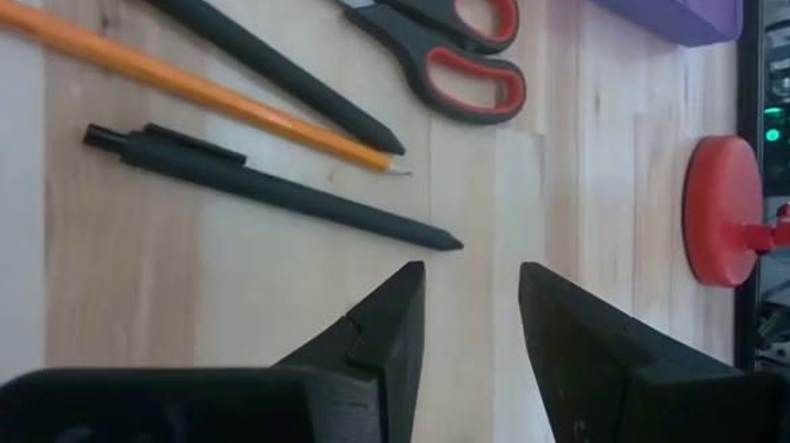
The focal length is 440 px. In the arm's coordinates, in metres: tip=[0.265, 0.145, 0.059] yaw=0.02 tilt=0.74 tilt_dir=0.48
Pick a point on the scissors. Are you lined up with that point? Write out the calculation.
Scissors: at (402, 11)
Spot straight below the gripper: (333, 243)
Gap right in the image ≈ 0.031 m
Gap up in the image ≈ 0.095 m
Image right, in the arm's axes = (cos(yaw), sin(yaw)) = (cos(0.02), sin(0.02)) = (1.000, 0.020)
Image up, in the arm's axes = (-sin(yaw), cos(yaw)) = (-0.020, 1.000)
Move = gap right * image right + gap up * image up = 0.031 * (1.000, 0.020) + 0.095 * (-0.020, 1.000) = (0.029, 0.096) m
Goal = tip + move = (0.265, 0.145) + (0.029, 0.096) = (0.294, 0.241) m
Distance to move = sqrt(0.029^2 + 0.096^2) = 0.100 m
Lined up (within 0.02 m)? 0.100 >= 0.02, so no
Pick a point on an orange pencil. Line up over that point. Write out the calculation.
Orange pencil: at (37, 24)
Spot straight below the gripper: (333, 243)
Gap right in the image ≈ -0.084 m
Gap up in the image ≈ 0.064 m
Image right, in the arm's axes = (cos(yaw), sin(yaw)) = (cos(0.02), sin(0.02)) = (1.000, 0.020)
Image up, in the arm's axes = (-sin(yaw), cos(yaw)) = (-0.020, 1.000)
Move = gap right * image right + gap up * image up = -0.084 * (1.000, 0.020) + 0.064 * (-0.020, 1.000) = (-0.085, 0.062) m
Goal = tip + move = (0.265, 0.145) + (-0.085, 0.062) = (0.180, 0.207) m
Distance to move = sqrt((-0.085)^2 + 0.062^2) = 0.105 m
Lined up before the move (within 0.02 m)? 0.105 >= 0.02, so no
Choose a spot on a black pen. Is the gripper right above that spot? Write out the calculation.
Black pen: at (159, 151)
Spot straight below the gripper: (333, 243)
Gap right in the image ≈ -0.058 m
Gap up in the image ≈ 0.032 m
Image right, in the arm's axes = (cos(yaw), sin(yaw)) = (cos(0.02), sin(0.02)) = (1.000, 0.020)
Image up, in the arm's axes = (-sin(yaw), cos(yaw)) = (-0.020, 1.000)
Move = gap right * image right + gap up * image up = -0.058 * (1.000, 0.020) + 0.032 * (-0.020, 1.000) = (-0.059, 0.031) m
Goal = tip + move = (0.265, 0.145) + (-0.059, 0.031) = (0.206, 0.176) m
Distance to move = sqrt((-0.059)^2 + 0.031^2) = 0.067 m
Lined up (within 0.02 m)? 0.067 >= 0.02, so no
